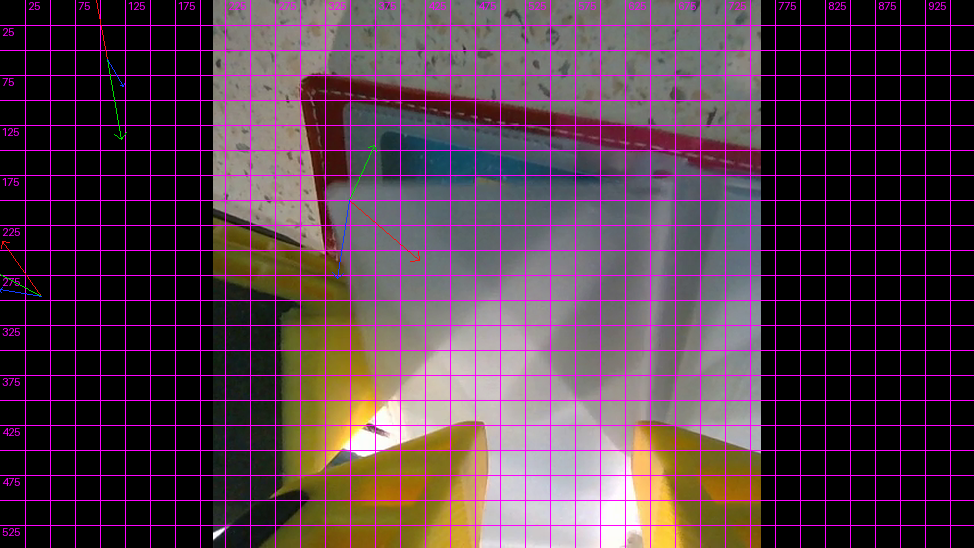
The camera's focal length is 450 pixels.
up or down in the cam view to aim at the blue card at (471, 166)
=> Up.
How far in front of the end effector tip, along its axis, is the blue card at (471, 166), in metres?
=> Approximately 0.022 m.
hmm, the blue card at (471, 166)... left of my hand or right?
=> Left.
